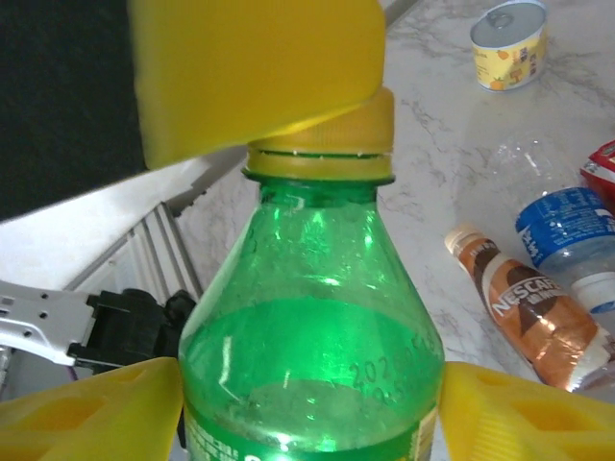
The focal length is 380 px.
Aligning the claw with the green bottle seen at (313, 288) in the gripper frame takes zero centimetres right and three centimetres up.
Seen from the camera, the green bottle seen at (313, 288) lies at a depth of seven centimetres.
